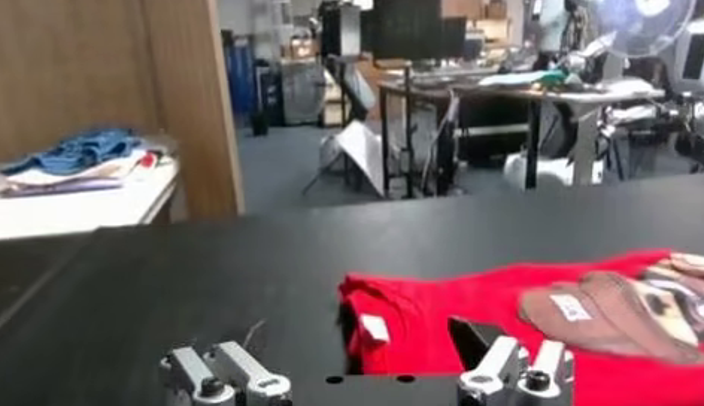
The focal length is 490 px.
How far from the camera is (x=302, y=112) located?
6.279m

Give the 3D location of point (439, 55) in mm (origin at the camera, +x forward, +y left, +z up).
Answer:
(2203, -387, 652)

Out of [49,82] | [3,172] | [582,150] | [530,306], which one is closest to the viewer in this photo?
[530,306]

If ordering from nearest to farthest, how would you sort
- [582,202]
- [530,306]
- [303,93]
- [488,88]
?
[530,306], [582,202], [488,88], [303,93]

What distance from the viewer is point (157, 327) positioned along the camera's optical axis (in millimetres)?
406

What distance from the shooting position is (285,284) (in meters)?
0.472

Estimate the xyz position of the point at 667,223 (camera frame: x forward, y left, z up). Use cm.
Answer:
(57.5, -36.8, -2.4)

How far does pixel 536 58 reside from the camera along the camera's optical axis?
3.071 metres

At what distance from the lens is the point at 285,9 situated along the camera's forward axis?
23.283ft

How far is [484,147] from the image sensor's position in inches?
161.29

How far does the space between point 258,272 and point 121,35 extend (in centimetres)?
107.9

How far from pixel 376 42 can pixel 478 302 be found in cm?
206.7

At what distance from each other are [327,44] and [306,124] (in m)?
3.202

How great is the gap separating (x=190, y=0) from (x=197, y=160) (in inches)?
14.02

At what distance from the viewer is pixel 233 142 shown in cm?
104.8

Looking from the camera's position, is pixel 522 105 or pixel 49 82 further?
pixel 522 105

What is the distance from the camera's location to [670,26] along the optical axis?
1.558m

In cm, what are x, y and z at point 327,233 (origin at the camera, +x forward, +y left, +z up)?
(59.1, 3.0, -3.7)

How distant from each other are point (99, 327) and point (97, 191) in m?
0.502

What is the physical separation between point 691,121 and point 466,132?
8.318ft

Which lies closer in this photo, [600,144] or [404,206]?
[404,206]

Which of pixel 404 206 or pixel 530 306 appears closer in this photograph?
pixel 530 306

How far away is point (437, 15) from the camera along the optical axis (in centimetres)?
215.2
